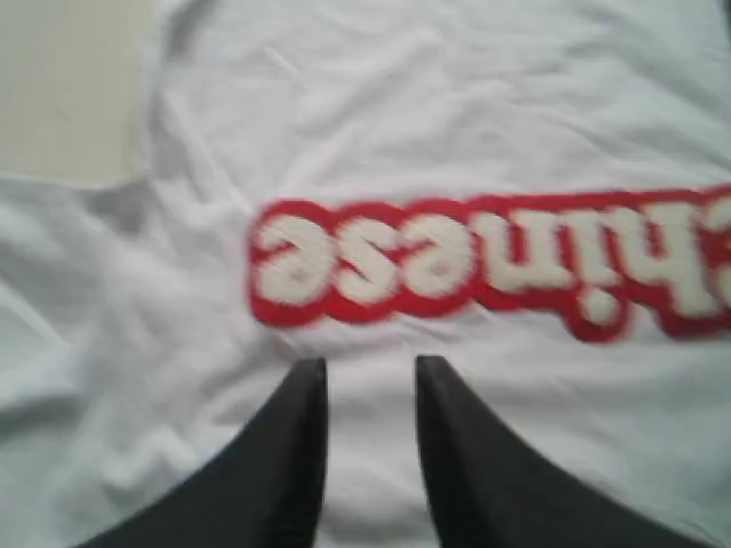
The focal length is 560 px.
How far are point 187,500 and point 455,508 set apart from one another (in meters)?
0.038

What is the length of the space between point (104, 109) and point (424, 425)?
0.262m

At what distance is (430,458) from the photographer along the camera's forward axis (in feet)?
0.340

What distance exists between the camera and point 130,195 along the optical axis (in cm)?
27.6

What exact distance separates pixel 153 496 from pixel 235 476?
0.588 feet

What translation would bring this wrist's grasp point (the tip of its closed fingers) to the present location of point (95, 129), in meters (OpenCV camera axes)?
(-0.140, -0.093, 0.173)

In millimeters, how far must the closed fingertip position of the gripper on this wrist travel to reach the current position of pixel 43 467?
177

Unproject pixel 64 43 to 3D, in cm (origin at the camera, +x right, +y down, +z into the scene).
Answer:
(-16.2, -11.1, 30.7)

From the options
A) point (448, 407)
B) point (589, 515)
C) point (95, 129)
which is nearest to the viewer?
point (589, 515)

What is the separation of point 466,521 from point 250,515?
0.029 meters

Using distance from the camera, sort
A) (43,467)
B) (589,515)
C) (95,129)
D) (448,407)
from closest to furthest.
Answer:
(589,515), (448,407), (43,467), (95,129)

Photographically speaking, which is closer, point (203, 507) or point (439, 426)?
point (203, 507)

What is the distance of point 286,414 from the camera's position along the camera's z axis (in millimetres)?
91

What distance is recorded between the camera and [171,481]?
0.751 ft

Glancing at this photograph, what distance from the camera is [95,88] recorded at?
0.986 ft

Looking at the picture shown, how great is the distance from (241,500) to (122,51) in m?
0.301

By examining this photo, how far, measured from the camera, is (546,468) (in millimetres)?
75

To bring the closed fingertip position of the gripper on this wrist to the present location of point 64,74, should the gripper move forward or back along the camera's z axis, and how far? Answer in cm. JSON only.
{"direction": "forward", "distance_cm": 18.2}

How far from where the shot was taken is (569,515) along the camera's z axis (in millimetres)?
63

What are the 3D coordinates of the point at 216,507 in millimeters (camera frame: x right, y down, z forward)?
(-17, 30, 67)

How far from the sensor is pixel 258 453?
8.0 cm

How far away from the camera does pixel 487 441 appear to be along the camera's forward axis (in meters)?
0.082

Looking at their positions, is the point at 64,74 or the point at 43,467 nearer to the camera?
the point at 43,467

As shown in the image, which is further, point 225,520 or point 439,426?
point 439,426

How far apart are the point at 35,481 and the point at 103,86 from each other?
194 millimetres

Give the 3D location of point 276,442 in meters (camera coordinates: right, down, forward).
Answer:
(-0.013, 0.028, 0.083)

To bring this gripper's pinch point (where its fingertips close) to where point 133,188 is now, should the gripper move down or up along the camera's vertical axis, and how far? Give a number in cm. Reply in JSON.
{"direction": "up", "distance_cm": 6.1}
